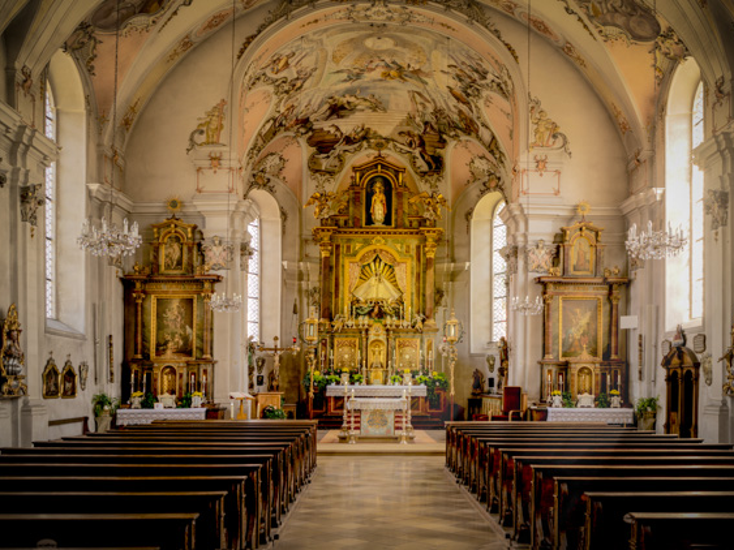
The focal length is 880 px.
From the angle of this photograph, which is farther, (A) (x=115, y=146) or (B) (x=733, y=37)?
(A) (x=115, y=146)

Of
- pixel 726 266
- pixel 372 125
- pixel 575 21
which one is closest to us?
pixel 726 266

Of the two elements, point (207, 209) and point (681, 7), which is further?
point (207, 209)

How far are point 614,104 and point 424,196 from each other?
861 cm

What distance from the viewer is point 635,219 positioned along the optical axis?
61.1ft

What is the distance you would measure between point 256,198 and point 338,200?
255 centimetres

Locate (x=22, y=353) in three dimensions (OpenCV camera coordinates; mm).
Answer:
(-5024, 1152, 12924)

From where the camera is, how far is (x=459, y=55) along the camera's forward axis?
796 inches

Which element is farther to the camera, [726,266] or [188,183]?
[188,183]

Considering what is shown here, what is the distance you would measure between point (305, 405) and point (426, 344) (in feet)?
13.3

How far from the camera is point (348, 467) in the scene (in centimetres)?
1487

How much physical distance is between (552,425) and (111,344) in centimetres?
902

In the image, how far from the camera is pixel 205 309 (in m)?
19.2

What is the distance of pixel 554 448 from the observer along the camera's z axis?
9.74 metres

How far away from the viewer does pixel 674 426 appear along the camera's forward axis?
16.1 meters

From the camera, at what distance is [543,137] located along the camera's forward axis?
63.4 ft

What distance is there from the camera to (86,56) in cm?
1662

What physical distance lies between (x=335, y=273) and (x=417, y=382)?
4.42m

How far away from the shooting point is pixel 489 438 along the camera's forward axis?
11.5m

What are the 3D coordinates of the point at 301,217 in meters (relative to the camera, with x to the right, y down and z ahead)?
(-2.06, -1.84, 27.84)

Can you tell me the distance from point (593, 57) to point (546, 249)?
418 centimetres

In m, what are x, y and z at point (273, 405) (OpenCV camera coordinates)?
(-2.23, 3.12, 20.96)

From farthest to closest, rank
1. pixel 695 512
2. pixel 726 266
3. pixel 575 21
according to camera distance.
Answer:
pixel 575 21
pixel 726 266
pixel 695 512
